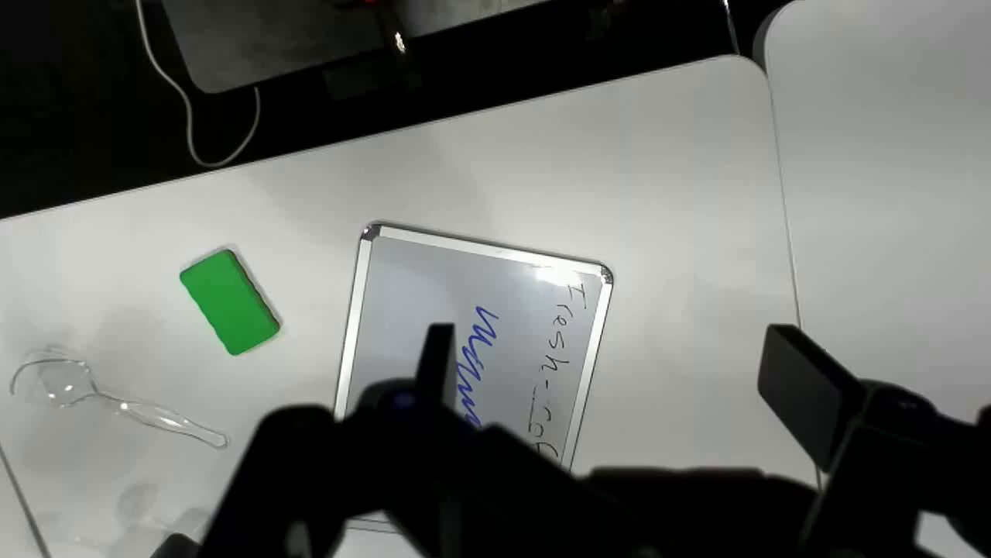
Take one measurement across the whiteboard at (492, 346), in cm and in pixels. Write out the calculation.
Physical span: about 28.4 cm
Endpoints: (349, 316), (592, 367)
Span in the image = sqrt((592 - 349)^2 + (367 - 316)^2) = 248 px
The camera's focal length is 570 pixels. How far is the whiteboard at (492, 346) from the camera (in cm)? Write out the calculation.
Distance = focal length * physical span / span in the image = 570 * 28.4 / 248 = 65.3 cm
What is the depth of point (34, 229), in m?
0.57
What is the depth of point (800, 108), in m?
0.63
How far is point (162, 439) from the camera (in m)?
0.63
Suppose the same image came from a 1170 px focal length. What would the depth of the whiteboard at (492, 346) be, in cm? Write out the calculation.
Distance = focal length * physical span / span in the image = 1170 * 28.4 / 248 = 134.0 cm
